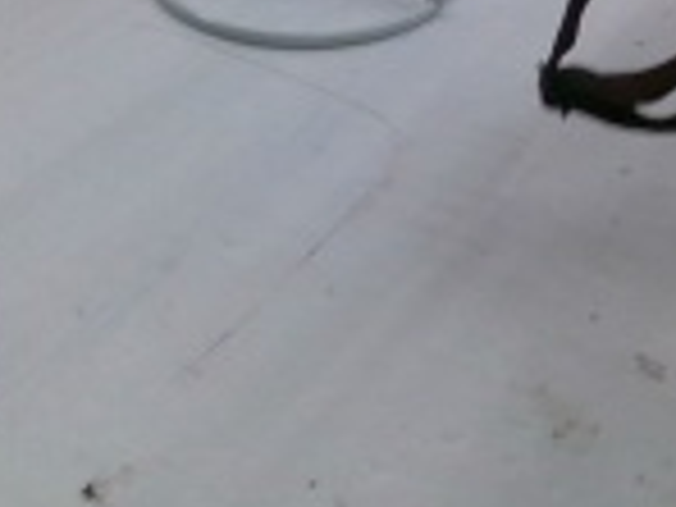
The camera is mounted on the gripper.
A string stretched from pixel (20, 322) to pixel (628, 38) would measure 0.25m.
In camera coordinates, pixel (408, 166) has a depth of 0.33m.
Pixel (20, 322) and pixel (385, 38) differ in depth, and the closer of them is pixel (20, 322).
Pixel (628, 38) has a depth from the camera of 0.39m.
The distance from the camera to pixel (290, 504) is 0.24m.
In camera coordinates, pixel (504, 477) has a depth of 0.25m.
